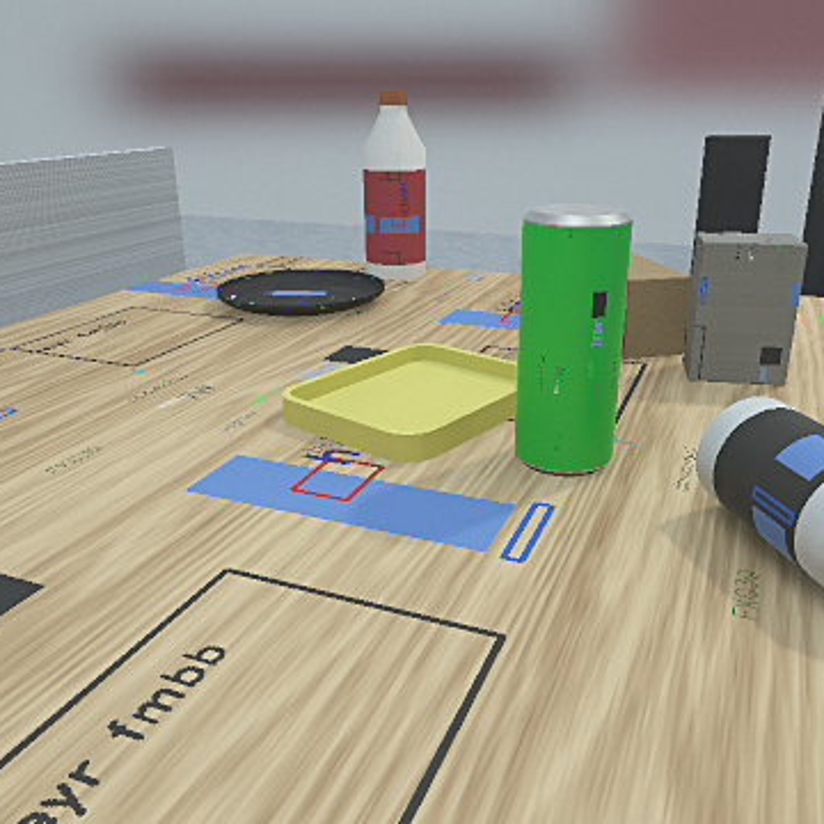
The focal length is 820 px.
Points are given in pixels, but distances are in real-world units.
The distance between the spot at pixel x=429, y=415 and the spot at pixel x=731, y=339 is 21.7 cm.
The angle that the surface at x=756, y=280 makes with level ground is 90°.
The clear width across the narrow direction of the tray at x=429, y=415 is 10.5 cm.
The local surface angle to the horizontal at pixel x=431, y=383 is 0°.
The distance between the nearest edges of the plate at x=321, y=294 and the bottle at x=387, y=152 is 4.6 cm.
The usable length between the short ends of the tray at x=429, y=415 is 13.5 cm.
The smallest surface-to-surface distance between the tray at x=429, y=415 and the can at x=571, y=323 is 2.9 cm.
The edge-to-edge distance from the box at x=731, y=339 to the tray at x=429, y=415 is 10.7 cm.
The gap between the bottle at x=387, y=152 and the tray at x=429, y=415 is 29.5 cm.
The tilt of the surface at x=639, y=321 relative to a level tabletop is 89°.
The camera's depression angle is 21°.
